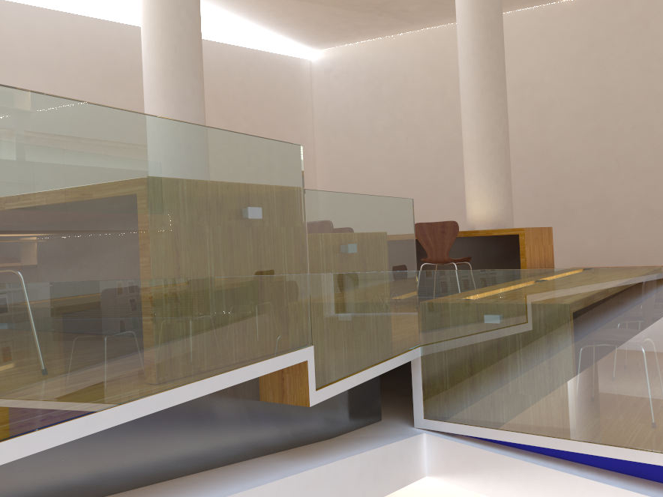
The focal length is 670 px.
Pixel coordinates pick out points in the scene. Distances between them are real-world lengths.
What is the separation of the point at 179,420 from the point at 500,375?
1.64 meters

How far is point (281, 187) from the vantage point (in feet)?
7.87

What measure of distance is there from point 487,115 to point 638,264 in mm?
2445

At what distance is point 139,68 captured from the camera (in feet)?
21.8

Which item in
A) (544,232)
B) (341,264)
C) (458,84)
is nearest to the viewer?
(341,264)

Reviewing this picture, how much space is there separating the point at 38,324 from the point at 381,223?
6.18ft

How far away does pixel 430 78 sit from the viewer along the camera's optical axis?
27.0 feet

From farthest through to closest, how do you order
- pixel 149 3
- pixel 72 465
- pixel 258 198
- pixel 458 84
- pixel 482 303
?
1. pixel 458 84
2. pixel 149 3
3. pixel 482 303
4. pixel 258 198
5. pixel 72 465

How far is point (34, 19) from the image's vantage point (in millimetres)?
5705

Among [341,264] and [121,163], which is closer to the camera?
[121,163]

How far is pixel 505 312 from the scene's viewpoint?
3.18m

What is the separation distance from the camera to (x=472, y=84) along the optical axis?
6.11 metres

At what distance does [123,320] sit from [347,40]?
298 inches

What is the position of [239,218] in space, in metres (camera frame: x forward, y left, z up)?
(2.17, 0.30, 0.10)

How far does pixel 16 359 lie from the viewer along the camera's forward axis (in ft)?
4.75

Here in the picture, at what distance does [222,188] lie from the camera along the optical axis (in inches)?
82.6

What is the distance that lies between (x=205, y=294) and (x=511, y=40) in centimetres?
666

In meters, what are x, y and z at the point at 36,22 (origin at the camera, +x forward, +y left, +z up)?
(5.72, 2.57, 1.97)

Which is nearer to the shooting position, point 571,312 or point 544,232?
point 571,312

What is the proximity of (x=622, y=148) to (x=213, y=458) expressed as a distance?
6103mm

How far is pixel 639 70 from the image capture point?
6.92 meters

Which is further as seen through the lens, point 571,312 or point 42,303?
point 571,312

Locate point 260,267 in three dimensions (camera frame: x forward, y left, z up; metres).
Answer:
(2.27, 0.24, -0.07)
